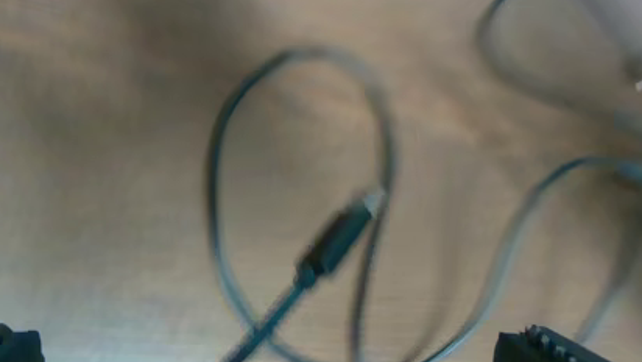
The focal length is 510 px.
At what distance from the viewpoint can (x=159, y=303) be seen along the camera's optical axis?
24.9 cm

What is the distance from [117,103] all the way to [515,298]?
0.937 feet

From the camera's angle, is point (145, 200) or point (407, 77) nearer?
point (145, 200)

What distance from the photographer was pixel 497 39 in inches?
15.56

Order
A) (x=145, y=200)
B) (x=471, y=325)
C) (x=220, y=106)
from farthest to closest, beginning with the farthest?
1. (x=471, y=325)
2. (x=220, y=106)
3. (x=145, y=200)

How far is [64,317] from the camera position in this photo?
227mm

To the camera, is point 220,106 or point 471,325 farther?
point 471,325

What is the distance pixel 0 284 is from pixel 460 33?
0.333 meters

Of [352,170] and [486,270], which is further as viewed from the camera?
[486,270]

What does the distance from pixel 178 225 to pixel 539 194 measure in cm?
26.6

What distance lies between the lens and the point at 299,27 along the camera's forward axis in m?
0.315

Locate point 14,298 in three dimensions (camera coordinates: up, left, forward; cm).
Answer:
(-5.4, 14.0, 21.8)

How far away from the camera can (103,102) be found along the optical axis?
0.826 feet

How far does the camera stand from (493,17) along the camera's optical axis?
39.7 centimetres

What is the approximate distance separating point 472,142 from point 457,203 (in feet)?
0.155

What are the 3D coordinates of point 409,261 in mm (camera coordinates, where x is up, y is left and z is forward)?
(-50, -54, 323)

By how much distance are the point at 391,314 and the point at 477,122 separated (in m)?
0.151

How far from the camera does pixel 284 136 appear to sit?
29.7cm

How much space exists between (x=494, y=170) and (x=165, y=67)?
0.773 feet

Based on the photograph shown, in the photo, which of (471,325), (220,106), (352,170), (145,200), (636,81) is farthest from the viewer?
(636,81)

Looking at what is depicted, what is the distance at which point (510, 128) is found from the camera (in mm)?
385

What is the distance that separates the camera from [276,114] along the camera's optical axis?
0.297m

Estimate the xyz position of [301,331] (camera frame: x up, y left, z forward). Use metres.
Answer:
(-0.084, 0.011, 0.282)
